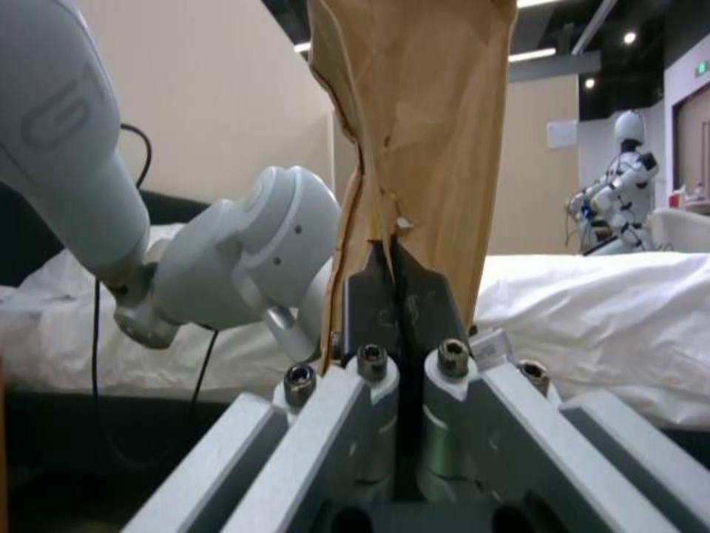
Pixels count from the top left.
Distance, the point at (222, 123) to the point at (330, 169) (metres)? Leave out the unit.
1.76
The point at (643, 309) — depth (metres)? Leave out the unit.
0.64
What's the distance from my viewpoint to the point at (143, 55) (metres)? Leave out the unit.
1.64
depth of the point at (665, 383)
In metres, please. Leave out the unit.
0.61
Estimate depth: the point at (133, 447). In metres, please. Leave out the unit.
0.80
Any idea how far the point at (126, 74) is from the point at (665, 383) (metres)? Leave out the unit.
1.95
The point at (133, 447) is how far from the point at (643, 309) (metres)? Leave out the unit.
1.05
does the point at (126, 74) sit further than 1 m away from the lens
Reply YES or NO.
YES
